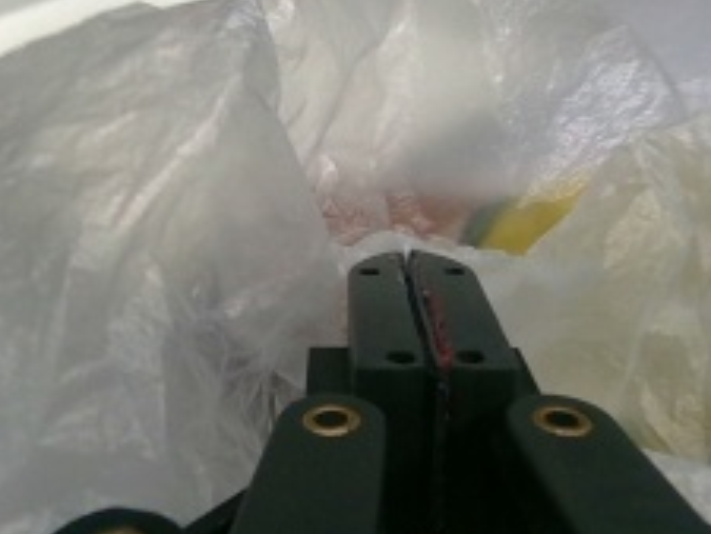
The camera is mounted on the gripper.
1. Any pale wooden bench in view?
No.
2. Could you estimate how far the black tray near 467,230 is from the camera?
Not in view.
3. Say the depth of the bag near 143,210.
~17.0cm.
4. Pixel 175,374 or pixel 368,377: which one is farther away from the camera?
Pixel 175,374.
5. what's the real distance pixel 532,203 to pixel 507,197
~0.7cm.
